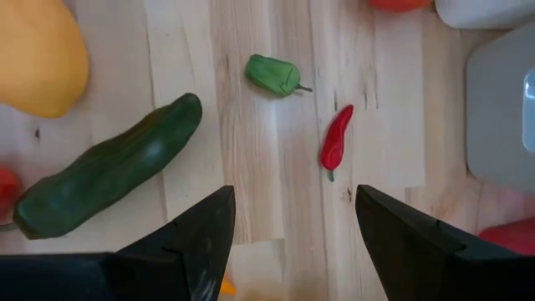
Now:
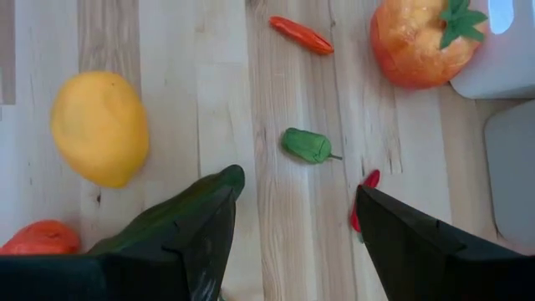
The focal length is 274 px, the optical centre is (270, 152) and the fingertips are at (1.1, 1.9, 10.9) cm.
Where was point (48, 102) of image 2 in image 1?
out of view
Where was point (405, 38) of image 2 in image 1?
out of view
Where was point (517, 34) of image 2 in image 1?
out of view
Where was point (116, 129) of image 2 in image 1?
[40, 45]
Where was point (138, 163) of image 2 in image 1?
[77, 90]
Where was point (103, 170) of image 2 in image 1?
[29, 96]
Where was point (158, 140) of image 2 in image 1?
[101, 65]
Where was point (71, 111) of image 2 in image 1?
out of view
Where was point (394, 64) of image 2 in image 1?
out of view
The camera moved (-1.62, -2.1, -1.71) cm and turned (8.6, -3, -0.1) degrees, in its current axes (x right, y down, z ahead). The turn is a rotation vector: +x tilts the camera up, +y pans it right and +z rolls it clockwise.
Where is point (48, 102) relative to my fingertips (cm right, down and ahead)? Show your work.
Same point in image 1: out of view, so can't triangulate
Depth ≈ 20.6 cm
Right of the camera ≈ -17.0 cm
Down from the camera ≈ -3.8 cm
Offset = (right, down, depth) - fingertips = (-17.0, -3.8, 20.6) - (1.1, 1.9, 10.9) = (-18.1, -5.7, 9.7) cm
Is that point where the fingertips would close? no
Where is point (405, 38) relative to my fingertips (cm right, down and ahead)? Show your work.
Same point in image 1: out of view, so can't triangulate
Depth ≈ 19.5 cm
Right of the camera = (x - centre x) × depth / focal length = (405 - 270) × 19.5 / 274 = 9.6 cm
Down from the camera = (y - centre y) × depth / focal length = (38 - 152) × 19.5 / 274 = -8.1 cm
Offset = (right, down, depth) - fingertips = (9.6, -8.1, 19.5) - (1.1, 1.9, 10.9) = (8.5, -10.0, 8.6) cm
Is that point where the fingertips would close? no
